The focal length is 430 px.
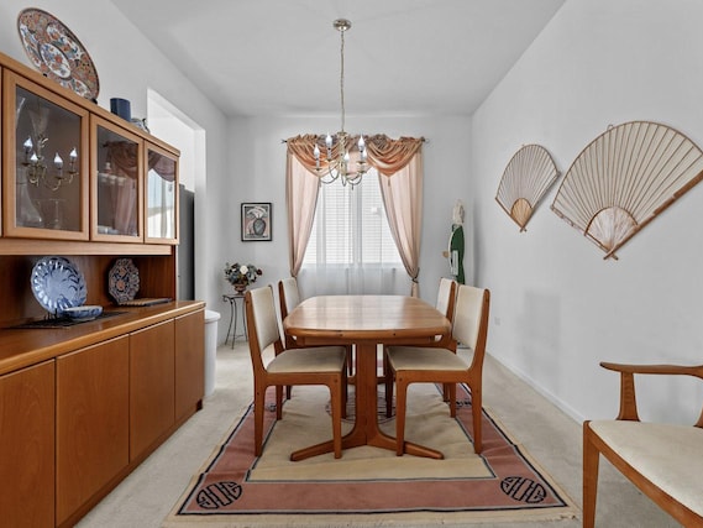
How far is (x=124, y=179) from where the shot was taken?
226cm

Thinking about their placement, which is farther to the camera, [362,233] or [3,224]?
[362,233]

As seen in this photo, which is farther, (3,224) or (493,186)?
(493,186)

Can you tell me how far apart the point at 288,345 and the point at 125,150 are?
1.44 meters

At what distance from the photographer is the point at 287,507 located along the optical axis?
5.74ft

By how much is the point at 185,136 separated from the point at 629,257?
4243 millimetres

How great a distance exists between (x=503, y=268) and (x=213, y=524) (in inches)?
127

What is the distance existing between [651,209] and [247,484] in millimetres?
2307

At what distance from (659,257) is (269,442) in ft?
7.20

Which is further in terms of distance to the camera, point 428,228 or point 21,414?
point 428,228

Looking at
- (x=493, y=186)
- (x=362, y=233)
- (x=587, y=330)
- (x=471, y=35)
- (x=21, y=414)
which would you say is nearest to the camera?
(x=21, y=414)

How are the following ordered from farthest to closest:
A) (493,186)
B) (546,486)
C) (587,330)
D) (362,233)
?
1. (362,233)
2. (493,186)
3. (587,330)
4. (546,486)

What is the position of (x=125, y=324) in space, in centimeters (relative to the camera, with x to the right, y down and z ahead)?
(-103, 27, 195)

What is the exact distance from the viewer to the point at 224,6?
2.84 metres

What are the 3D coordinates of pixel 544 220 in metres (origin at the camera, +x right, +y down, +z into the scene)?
(1.44, -0.32, 3.15)

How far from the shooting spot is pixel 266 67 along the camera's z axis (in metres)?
3.78

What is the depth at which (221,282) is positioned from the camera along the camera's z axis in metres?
4.91

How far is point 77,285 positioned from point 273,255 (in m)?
2.97

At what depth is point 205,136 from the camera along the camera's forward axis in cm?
440

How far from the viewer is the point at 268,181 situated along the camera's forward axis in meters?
5.08

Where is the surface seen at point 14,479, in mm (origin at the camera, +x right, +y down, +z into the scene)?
(-1029, 656, 1310)

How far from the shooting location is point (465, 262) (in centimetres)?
503

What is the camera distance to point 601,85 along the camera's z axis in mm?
2444
